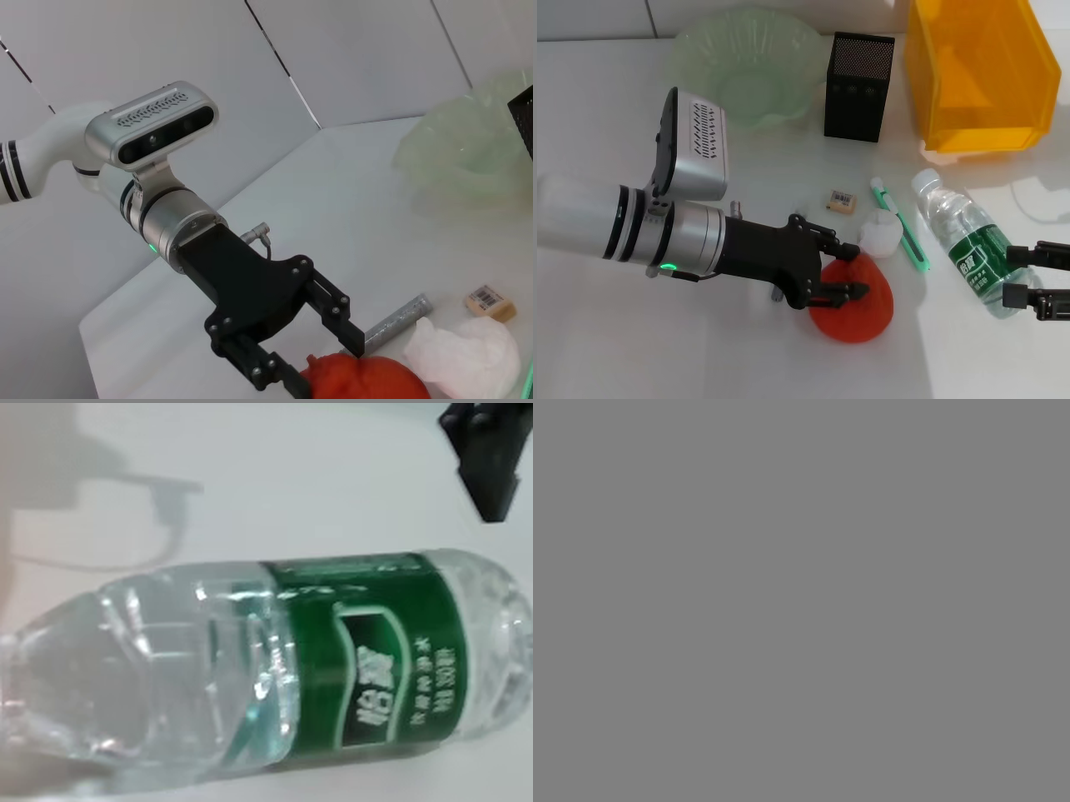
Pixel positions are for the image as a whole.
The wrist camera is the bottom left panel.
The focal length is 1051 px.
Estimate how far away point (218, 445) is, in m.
0.506
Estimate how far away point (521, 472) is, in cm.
53.1
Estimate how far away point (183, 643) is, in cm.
28.1
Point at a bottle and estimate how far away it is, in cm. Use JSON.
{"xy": [260, 665], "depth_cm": 28.1}
